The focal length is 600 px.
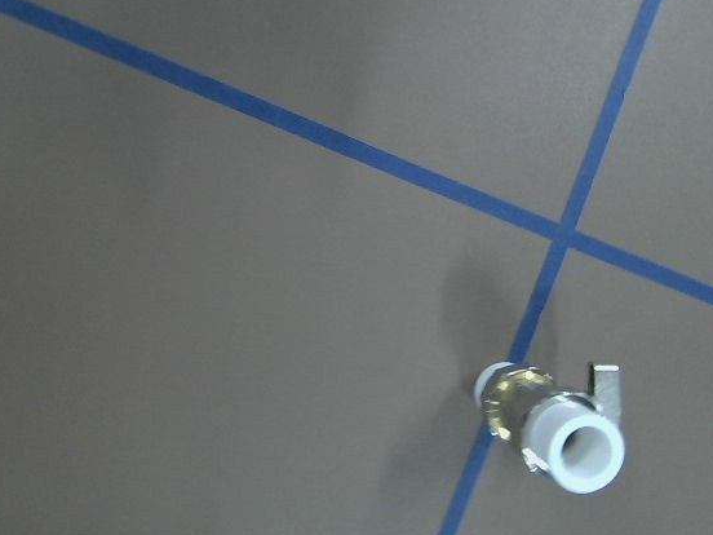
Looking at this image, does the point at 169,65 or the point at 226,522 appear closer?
the point at 169,65

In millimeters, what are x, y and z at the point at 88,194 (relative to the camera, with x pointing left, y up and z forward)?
(133, 36, 303)

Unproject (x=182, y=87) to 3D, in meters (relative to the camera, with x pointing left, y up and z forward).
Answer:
(0.086, 0.090, 0.303)

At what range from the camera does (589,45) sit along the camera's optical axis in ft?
1.050

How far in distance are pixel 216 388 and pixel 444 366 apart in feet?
0.404

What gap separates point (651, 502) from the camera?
34.7cm

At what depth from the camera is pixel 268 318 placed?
1.038 feet

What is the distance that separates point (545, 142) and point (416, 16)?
9.6 centimetres

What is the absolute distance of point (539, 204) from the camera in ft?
1.068

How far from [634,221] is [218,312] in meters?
0.233

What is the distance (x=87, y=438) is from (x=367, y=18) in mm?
260

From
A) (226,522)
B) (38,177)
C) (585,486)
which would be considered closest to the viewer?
(585,486)

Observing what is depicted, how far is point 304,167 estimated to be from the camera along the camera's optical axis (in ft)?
1.023

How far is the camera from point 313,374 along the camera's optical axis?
1.054 ft

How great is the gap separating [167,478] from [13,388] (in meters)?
0.090

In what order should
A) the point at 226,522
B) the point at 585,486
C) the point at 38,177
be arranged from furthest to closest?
the point at 226,522, the point at 38,177, the point at 585,486

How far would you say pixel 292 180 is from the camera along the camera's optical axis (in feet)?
1.022

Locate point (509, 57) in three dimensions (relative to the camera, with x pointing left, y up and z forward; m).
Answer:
(-0.081, 0.111, 0.317)

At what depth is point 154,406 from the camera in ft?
1.033

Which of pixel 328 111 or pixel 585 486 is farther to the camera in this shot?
pixel 328 111

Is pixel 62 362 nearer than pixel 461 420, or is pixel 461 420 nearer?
pixel 62 362

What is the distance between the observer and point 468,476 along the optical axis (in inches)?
13.19

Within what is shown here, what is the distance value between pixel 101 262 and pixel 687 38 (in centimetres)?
33.6
